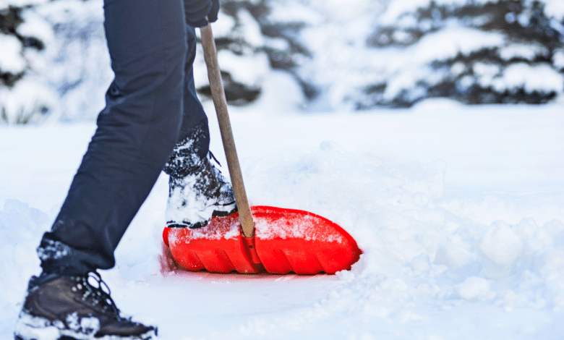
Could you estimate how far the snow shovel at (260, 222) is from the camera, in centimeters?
167.6 cm.
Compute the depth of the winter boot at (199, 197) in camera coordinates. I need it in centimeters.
161.4 cm.
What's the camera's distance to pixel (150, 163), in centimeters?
122.7 cm.
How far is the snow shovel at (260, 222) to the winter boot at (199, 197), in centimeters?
18.3 cm.
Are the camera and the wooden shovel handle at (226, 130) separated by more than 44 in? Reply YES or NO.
YES.
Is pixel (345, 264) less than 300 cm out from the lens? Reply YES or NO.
YES.
